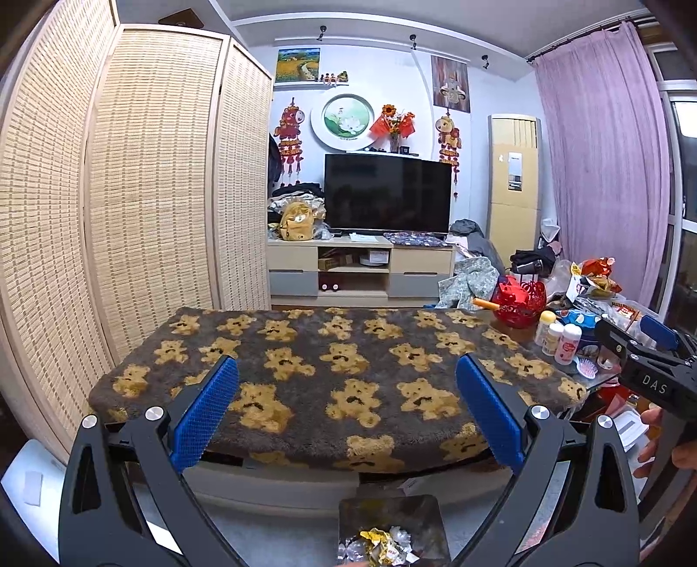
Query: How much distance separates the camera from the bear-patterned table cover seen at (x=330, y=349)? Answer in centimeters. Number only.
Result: 64.9
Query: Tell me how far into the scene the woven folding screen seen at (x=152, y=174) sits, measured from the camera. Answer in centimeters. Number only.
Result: 64.4
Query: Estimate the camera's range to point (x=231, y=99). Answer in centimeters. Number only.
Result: 82.5
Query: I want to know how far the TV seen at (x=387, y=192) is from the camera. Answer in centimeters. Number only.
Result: 209.6
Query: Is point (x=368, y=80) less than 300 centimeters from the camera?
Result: yes
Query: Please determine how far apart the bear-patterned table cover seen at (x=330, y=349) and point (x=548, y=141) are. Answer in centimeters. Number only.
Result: 260.6
